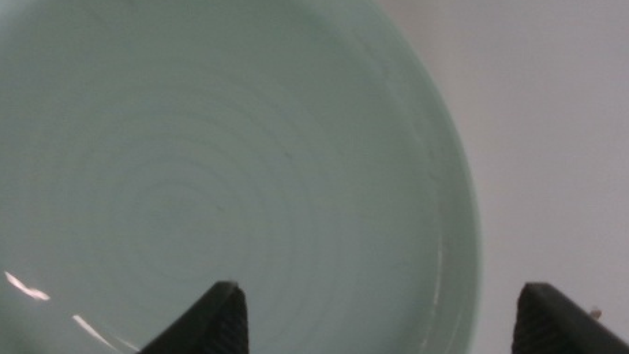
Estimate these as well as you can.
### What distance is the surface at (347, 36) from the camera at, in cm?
Around 17.1 centimetres.

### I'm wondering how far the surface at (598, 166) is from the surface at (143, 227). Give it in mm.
Around 131 millimetres.

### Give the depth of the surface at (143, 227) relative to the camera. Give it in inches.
Around 7.4 inches.

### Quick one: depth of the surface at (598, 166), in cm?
Around 16.4 centimetres.

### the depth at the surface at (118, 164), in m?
Around 0.186 metres.

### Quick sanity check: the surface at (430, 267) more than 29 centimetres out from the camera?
No.

